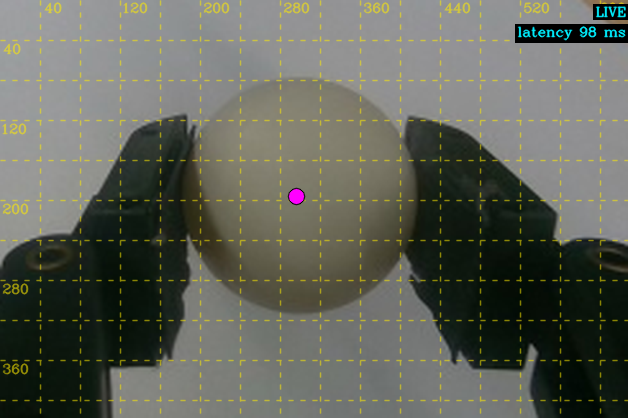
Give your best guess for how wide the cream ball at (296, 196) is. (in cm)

3.8 cm

